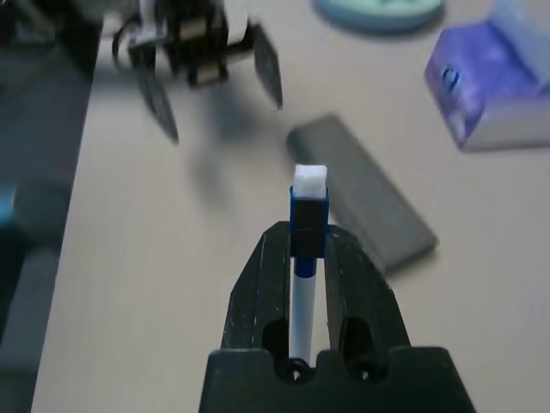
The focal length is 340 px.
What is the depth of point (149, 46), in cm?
23.2
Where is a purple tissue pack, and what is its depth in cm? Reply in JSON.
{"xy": [493, 103], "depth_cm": 29.8}
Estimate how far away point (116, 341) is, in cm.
23.5
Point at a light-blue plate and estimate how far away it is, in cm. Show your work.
Position in the image: (384, 16)
Edges: (325, 16), (436, 16)
Span in the image = 436 − 325 = 111 px
True span ≈ 14.2 cm
Distance = focal length × true span / span in the image = 340 × 14.2 / 111 = 43.5 cm
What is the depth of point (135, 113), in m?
0.35
